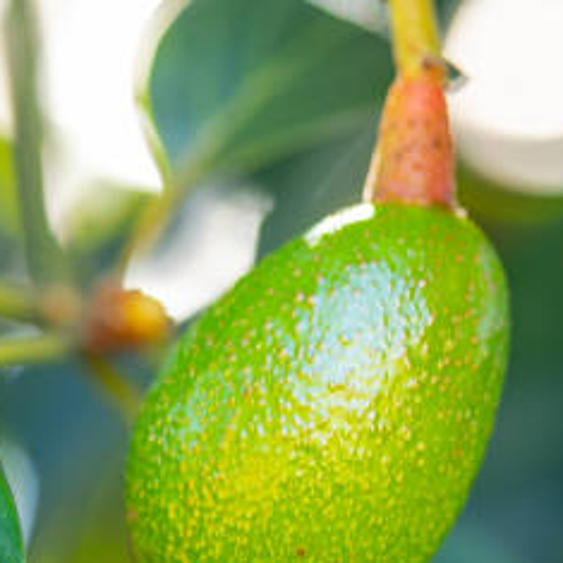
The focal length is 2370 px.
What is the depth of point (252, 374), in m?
0.279
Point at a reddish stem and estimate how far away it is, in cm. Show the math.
Position in the image: (415, 144)
Opposite edges: (410, 202), (422, 70)
Apparent size = sqrt((422 - 410)^2 + (202 - 70)^2) = 133 px
Physical size ≈ 1.7 cm
Distance from the camera = focal length * physical size / apparent size = 2370 * 1.7 / 133 = 30.3 cm
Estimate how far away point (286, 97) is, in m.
0.379
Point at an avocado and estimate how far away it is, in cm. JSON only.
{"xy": [319, 430], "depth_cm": 27.4}
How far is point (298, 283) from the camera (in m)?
0.282
